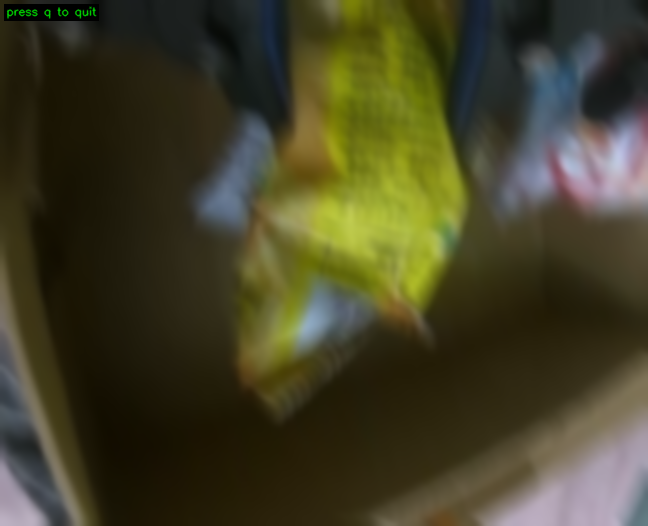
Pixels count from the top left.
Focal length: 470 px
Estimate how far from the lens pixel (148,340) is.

18.5 centimeters

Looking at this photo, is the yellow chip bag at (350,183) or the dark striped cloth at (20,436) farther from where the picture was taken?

the dark striped cloth

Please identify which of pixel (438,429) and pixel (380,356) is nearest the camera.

pixel (438,429)

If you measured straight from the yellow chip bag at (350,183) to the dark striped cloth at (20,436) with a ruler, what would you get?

18.8 centimeters

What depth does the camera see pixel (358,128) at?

9.4 centimeters

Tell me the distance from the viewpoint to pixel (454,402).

18.2 centimeters

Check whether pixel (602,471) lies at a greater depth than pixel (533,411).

yes

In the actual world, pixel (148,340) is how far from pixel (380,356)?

11.4 centimeters

